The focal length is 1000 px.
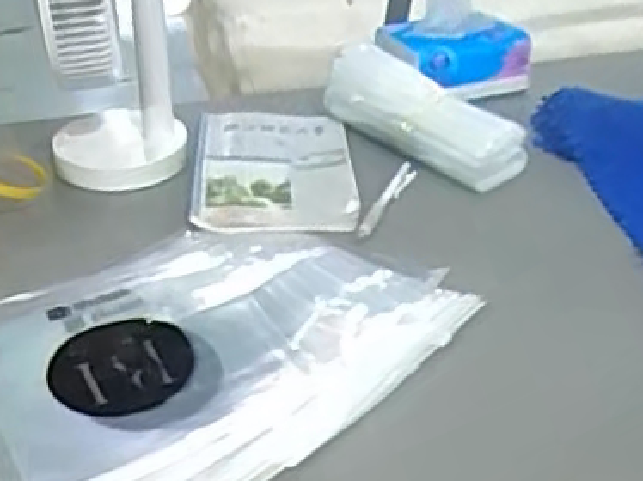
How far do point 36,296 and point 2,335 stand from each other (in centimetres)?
4.3

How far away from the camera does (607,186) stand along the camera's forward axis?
0.876 metres

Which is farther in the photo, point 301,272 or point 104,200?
point 104,200

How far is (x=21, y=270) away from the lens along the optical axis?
2.789 ft

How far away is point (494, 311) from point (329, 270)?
12.8 centimetres

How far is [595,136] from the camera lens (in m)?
0.945

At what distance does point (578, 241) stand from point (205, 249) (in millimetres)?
292

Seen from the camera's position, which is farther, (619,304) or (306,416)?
(619,304)

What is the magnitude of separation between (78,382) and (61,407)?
24 millimetres

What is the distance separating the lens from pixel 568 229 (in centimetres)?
81.4

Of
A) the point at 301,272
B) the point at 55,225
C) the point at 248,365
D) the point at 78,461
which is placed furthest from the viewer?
the point at 55,225

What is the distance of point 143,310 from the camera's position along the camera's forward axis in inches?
28.49

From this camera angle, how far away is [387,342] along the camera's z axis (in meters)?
0.674

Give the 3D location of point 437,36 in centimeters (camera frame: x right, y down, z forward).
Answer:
(11.8, -20.7, 101.5)

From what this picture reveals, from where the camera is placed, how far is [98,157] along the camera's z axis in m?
0.898

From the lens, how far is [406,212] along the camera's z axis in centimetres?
85.7

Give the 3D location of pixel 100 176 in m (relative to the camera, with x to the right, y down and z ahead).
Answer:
(-0.195, -0.057, 0.877)

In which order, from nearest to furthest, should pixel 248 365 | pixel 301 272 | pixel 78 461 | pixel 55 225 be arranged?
pixel 78 461 → pixel 248 365 → pixel 301 272 → pixel 55 225

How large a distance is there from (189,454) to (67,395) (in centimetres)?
10.4

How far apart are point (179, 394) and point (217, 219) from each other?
0.207 meters

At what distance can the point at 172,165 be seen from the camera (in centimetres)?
89.7

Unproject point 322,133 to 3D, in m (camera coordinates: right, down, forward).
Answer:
(0.001, -0.102, 0.951)

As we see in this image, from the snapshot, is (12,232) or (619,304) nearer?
(619,304)
